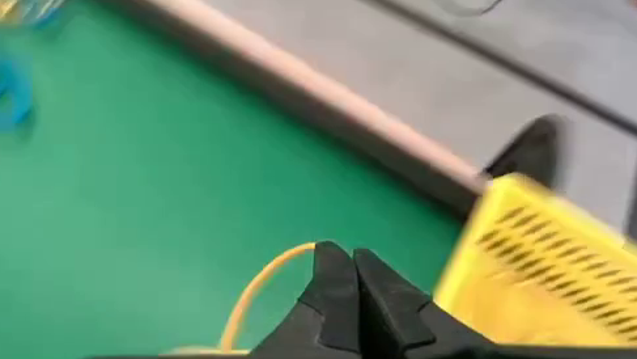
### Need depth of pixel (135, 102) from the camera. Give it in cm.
It's about 27.5 cm away.

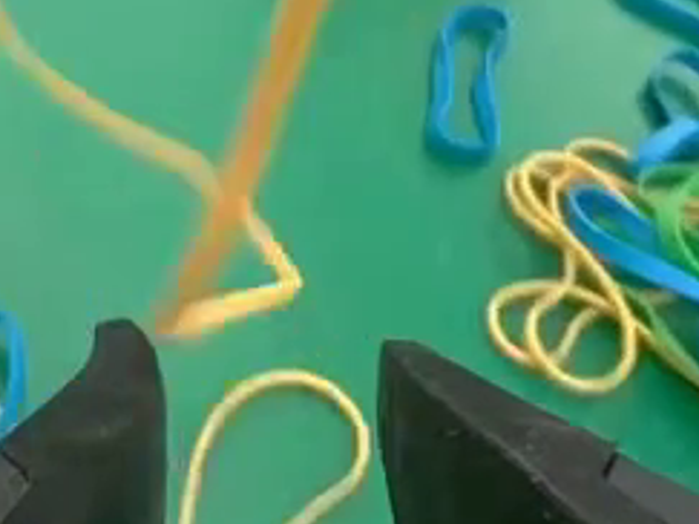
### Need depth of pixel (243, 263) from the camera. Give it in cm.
It's about 24.3 cm away.

